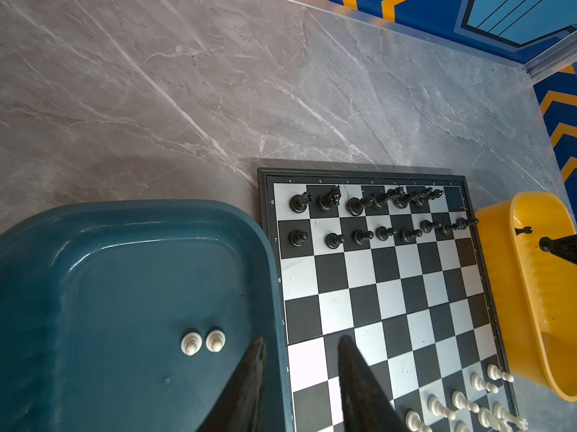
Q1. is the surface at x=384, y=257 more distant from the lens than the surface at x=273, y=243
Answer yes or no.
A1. yes

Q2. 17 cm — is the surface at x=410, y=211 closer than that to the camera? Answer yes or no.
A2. no

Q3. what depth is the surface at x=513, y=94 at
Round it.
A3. 49 cm

